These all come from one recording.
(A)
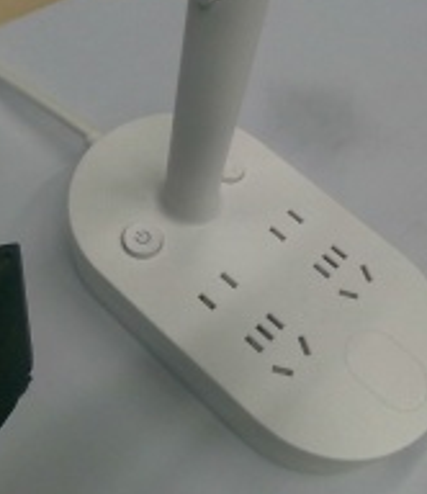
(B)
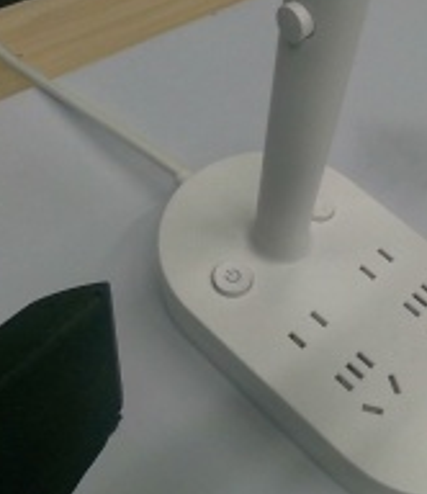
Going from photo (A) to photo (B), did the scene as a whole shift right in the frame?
yes
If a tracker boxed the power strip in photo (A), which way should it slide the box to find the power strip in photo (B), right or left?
right
